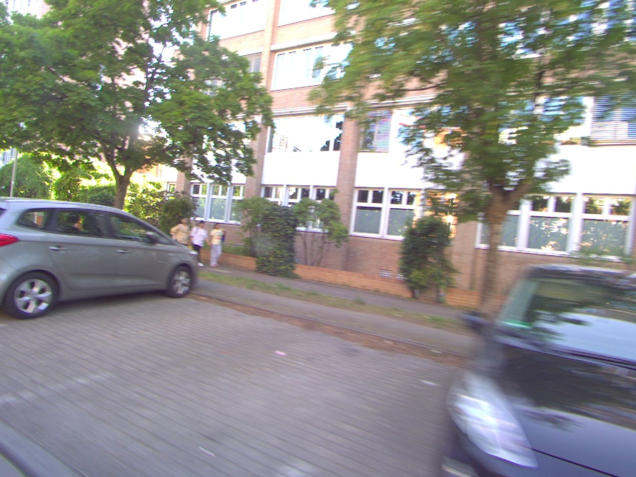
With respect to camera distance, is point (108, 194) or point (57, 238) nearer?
point (57, 238)

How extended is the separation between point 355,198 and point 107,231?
1331 centimetres

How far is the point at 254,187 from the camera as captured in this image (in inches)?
816

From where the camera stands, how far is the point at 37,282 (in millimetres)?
5225

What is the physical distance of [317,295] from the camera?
9.67 metres

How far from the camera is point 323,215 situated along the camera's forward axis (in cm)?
1496

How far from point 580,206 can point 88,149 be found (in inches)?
746

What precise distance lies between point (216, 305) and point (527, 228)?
40.7 feet

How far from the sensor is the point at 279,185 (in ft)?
67.1

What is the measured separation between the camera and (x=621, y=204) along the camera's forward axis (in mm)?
14937

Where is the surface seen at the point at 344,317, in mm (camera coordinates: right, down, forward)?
(478, 1385, 7152)

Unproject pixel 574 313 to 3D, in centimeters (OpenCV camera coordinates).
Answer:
(224, 63, 347)

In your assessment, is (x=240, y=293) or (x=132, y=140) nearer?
(x=240, y=293)

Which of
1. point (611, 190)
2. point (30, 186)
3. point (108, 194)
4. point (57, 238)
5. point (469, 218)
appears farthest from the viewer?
point (30, 186)

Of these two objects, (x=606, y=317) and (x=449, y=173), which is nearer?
(x=606, y=317)

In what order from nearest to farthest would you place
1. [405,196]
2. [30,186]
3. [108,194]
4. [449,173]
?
1. [449,173]
2. [405,196]
3. [108,194]
4. [30,186]

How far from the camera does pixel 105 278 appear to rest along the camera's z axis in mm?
6124

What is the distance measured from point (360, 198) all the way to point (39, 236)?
17.7 m

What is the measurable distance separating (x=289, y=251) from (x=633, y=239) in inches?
451

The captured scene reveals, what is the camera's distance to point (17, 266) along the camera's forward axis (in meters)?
4.97

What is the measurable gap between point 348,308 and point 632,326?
5.40m

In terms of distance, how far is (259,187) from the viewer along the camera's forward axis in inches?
823

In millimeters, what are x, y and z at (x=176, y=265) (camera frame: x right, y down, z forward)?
(-2731, 503, 7506)
